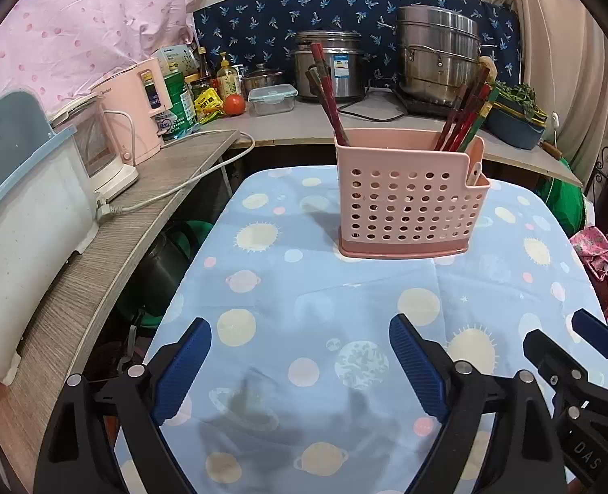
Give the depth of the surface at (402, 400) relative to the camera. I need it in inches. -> 7.2 in from the camera.
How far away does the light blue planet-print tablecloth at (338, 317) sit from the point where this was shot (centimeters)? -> That's 25.5 cm.
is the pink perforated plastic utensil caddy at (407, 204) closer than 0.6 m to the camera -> Yes.
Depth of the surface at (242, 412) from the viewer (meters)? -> The camera is 0.191 m from the surface at (242, 412).
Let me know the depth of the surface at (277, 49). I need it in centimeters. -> It's roughly 82.4 cm from the lens.
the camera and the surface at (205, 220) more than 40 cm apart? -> Yes.
